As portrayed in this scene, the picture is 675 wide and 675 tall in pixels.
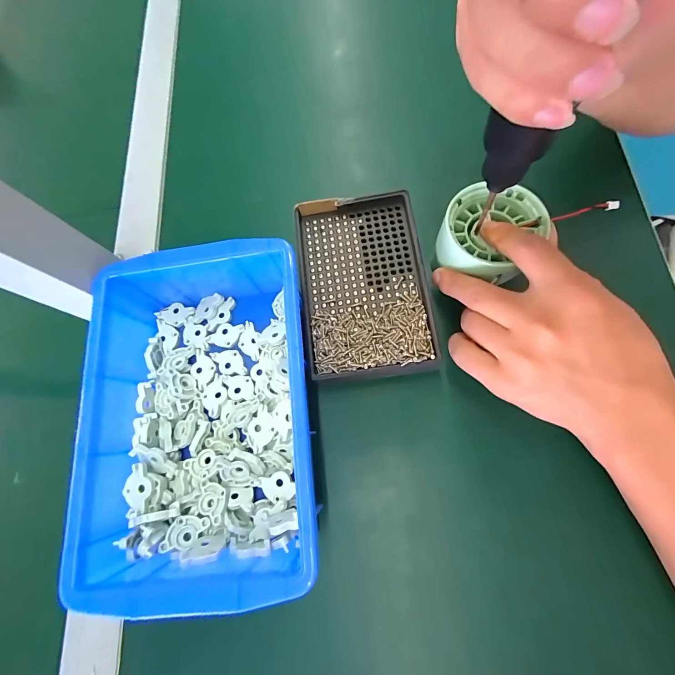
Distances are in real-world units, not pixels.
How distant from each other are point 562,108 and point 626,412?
0.14 metres

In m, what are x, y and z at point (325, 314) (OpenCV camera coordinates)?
(-0.009, -0.017, 0.244)

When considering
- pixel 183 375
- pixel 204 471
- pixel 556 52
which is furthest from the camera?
pixel 183 375

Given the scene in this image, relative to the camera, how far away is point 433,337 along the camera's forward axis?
0.737 ft

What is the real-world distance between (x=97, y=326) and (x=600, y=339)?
0.954 feet

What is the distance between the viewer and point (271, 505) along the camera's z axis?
0.21 metres

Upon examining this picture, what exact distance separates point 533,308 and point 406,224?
12.2 cm

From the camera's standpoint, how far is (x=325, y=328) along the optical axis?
238 millimetres

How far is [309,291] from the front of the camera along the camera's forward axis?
25.3 cm

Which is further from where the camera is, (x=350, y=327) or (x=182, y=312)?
(x=182, y=312)

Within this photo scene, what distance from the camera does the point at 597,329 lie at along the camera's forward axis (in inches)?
6.46

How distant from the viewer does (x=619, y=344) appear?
0.540ft

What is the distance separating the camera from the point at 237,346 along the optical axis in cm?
25.3

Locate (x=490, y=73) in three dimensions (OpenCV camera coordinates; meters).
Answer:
(0.055, -0.095, 0.119)

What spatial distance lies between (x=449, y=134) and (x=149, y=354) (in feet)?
1.73

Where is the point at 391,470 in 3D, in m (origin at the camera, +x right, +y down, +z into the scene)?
(0.037, 0.092, 0.230)

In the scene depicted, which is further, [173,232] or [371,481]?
[173,232]

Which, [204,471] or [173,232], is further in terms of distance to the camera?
[173,232]

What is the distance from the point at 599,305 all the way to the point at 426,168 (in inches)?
18.22

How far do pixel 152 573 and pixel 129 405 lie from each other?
10.5 centimetres

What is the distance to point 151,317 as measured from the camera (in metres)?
0.26

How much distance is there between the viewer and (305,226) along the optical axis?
10.58 inches

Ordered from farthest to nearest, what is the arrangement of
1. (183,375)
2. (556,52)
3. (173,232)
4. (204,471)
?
(173,232) > (183,375) > (204,471) > (556,52)
